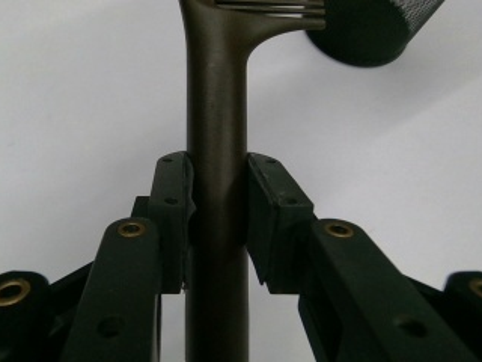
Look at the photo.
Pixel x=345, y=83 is 0.0 cm above the table.
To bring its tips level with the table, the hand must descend 8.0 cm.
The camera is 18.4 cm above the table.
